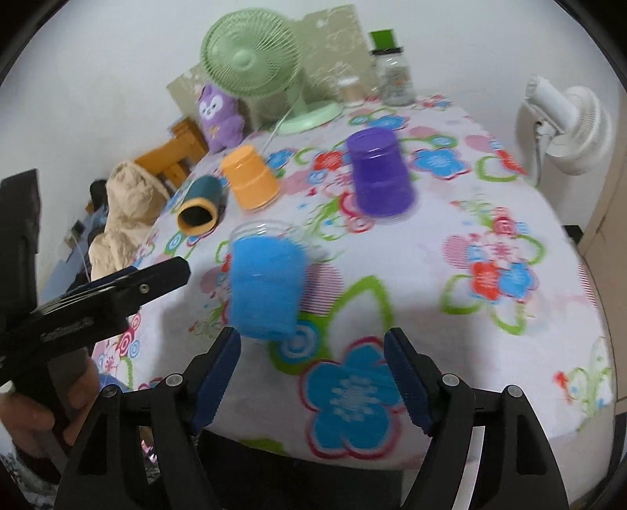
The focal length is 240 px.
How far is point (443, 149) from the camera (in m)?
0.279
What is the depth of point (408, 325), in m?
0.168
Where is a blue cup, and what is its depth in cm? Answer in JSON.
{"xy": [266, 290], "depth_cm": 17.3}
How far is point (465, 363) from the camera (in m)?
0.135
